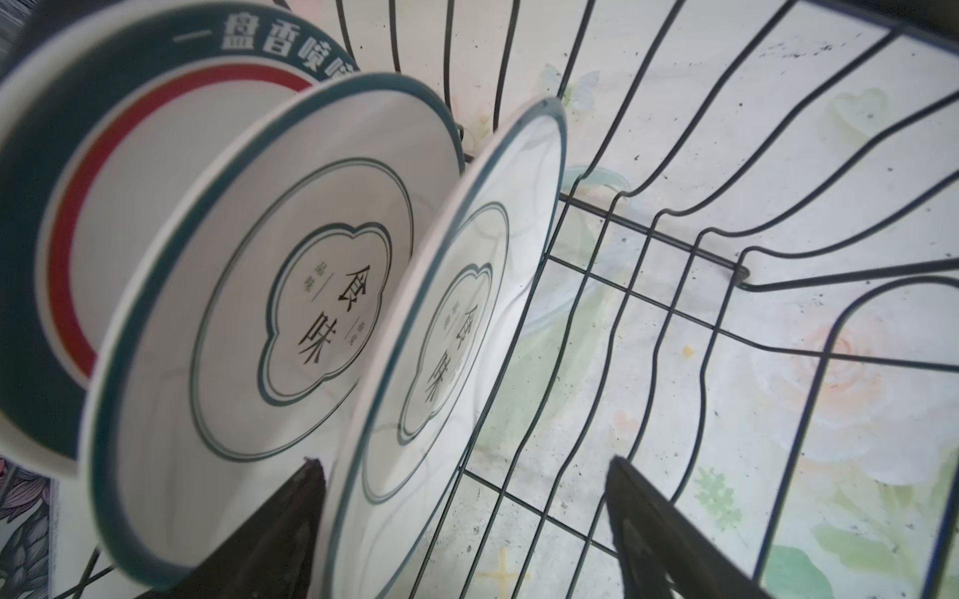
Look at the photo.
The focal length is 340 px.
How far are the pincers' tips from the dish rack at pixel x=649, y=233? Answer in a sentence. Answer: The separation between the fingertips and the dish rack at pixel x=649, y=233 measures 200 mm.
